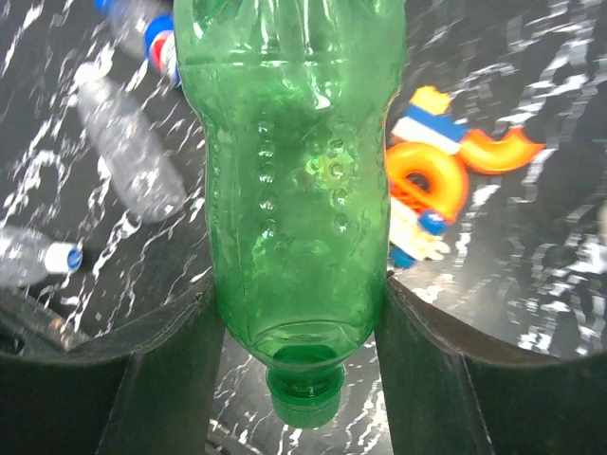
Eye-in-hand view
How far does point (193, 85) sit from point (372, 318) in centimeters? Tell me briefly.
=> Somewhere around 9.0 centimetres.
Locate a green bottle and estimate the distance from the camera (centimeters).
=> (299, 190), 9.9 centimetres
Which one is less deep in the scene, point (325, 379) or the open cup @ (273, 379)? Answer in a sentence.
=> I'd need a view that shows the open cup, and this one doesn't.
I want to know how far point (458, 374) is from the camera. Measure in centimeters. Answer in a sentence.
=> Point (458, 374) sits about 6.8 centimetres away.
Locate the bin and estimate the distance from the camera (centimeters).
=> I can't see the bin here.
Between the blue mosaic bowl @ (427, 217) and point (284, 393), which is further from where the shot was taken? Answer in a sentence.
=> I'd need a view that shows the blue mosaic bowl, and this one doesn't.
